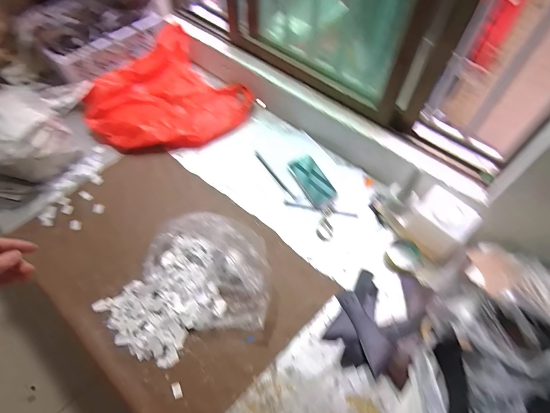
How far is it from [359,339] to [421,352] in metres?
0.12

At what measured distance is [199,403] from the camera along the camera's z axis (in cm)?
63.8

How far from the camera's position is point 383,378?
66.7 centimetres

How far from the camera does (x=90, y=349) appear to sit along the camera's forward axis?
2.265ft

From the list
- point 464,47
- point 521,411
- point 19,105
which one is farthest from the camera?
point 19,105

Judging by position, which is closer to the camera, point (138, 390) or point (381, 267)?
point (138, 390)

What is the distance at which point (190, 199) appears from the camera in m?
0.88

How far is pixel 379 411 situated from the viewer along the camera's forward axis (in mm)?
634

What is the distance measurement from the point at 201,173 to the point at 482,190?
2.470 ft

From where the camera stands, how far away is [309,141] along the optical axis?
1001 mm

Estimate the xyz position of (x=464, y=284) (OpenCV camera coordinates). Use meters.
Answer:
(0.391, 0.160, 0.684)

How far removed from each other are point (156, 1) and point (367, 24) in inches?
28.94

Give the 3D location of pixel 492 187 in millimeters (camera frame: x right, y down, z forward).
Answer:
(486, -41, 741)

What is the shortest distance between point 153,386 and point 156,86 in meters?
0.90

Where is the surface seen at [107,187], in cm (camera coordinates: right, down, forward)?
(-46.5, -5.4, 90.7)

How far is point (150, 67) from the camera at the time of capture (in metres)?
1.12

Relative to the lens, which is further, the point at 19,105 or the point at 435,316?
the point at 19,105

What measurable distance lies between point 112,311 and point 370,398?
57.1cm

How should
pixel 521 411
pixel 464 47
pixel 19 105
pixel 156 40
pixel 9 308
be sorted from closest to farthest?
pixel 521 411
pixel 464 47
pixel 19 105
pixel 156 40
pixel 9 308

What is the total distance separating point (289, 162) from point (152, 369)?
1.997 ft

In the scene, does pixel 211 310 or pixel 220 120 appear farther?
pixel 220 120

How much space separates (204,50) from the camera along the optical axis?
42.27 inches

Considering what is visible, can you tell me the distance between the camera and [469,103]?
82.8 centimetres
